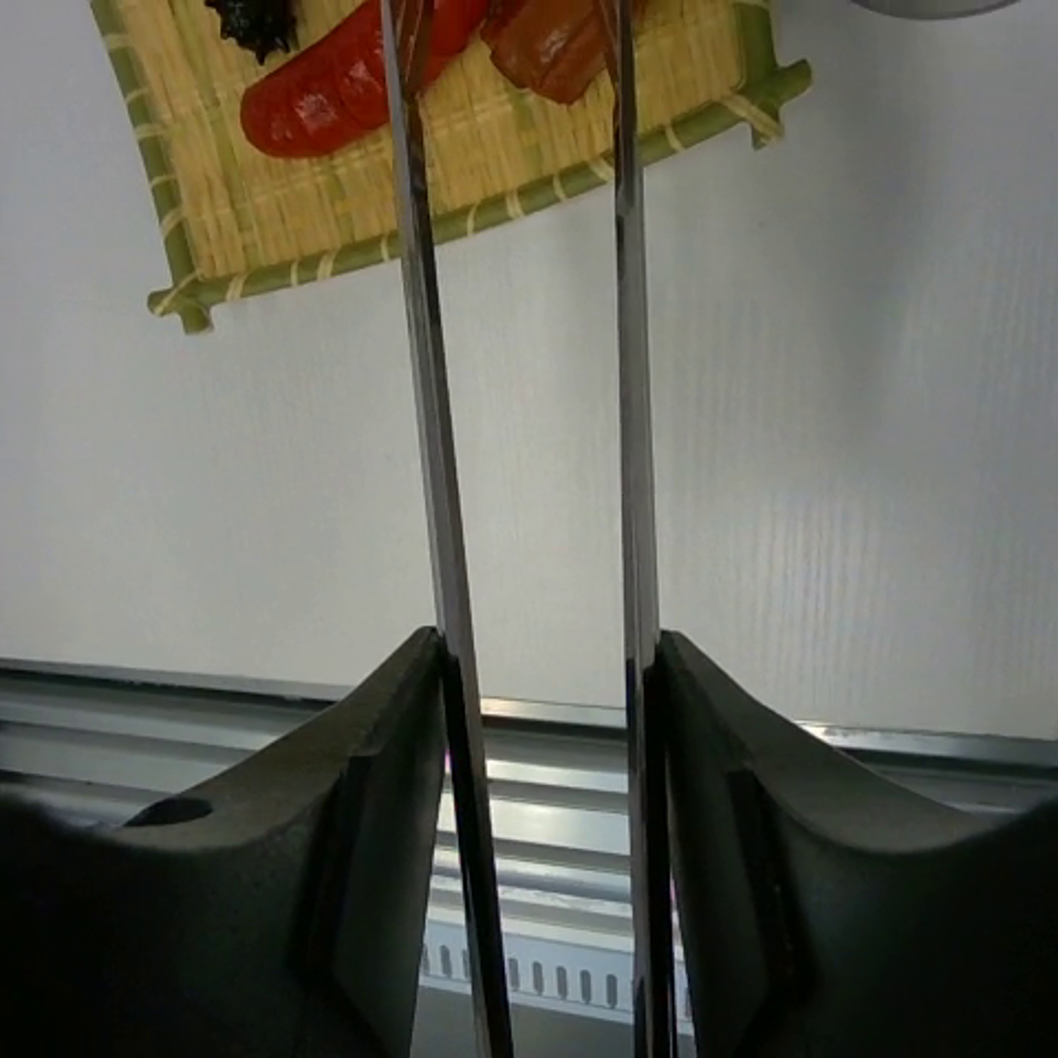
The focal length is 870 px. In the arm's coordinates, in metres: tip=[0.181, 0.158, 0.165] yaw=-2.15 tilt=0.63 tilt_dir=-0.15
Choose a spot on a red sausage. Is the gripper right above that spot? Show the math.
Red sausage: pixel (318, 100)
Where the gripper would land: (687, 465)
Error right in the image ≈ -0.109 m
Error up in the image ≈ 0.112 m
Image right, in the arm's axes = (cos(yaw), sin(yaw)) = (cos(-2.15), sin(-2.15)) = (-0.547, -0.837)
Image up, in the arm's axes = (-sin(yaw), cos(yaw)) = (0.837, -0.547)
Move = error right × image right + error up × image up = -0.109 × (-0.547, -0.837) + 0.112 × (0.837, -0.547) = (0.153, 0.030) m
Target = tip + move = (0.181, 0.158) + (0.153, 0.030) = (0.334, 0.188) m
Length of the move = √(0.153² + 0.030²) = 0.156 m
Lined up (within 0.02 m)? 0.156 ≥ 0.02, so no
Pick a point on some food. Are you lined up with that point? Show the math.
Food: pixel (270, 31)
Where the gripper would land: (687, 465)
Error right in the image ≈ -0.131 m
Error up in the image ≈ 0.135 m
Image right, in the arm's axes = (cos(yaw), sin(yaw)) = (cos(-2.15), sin(-2.15)) = (-0.547, -0.837)
Image up, in the arm's axes = (-sin(yaw), cos(yaw)) = (0.837, -0.547)
Move = error right × image right + error up × image up = -0.131 × (-0.547, -0.837) + 0.135 × (0.837, -0.547) = (0.185, 0.036) m
Target = tip + move = (0.181, 0.158) + (0.185, 0.036) = (0.366, 0.194) m
Length of the move = √(0.185² + 0.036²) = 0.188 m
Lined up (within 0.02 m)? 0.188 ≥ 0.02, so no
